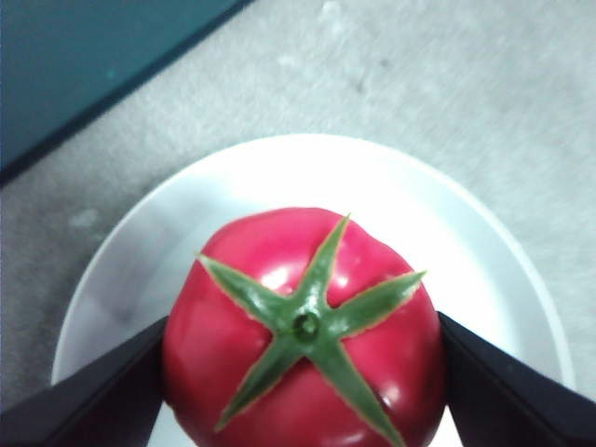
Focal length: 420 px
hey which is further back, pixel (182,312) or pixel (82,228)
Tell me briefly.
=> Comparing pixel (182,312) with pixel (82,228), the object at greater depth is pixel (82,228).
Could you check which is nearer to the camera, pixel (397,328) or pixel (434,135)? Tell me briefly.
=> Of pixel (397,328) and pixel (434,135), the shallower in depth is pixel (397,328).
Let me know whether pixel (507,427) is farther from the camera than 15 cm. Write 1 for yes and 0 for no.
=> 0
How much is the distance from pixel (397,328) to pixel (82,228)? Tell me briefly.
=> Straight-line distance, pixel (397,328) to pixel (82,228): 14 cm.
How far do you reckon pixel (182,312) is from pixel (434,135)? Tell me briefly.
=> The direct distance between pixel (182,312) and pixel (434,135) works out to 17 cm.
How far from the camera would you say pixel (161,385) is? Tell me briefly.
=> From the lens, pixel (161,385) is about 11 cm away.
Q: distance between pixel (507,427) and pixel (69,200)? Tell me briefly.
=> The straight-line distance between pixel (507,427) and pixel (69,200) is 18 cm.
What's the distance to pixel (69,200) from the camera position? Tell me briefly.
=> Pixel (69,200) has a depth from the camera of 18 cm.
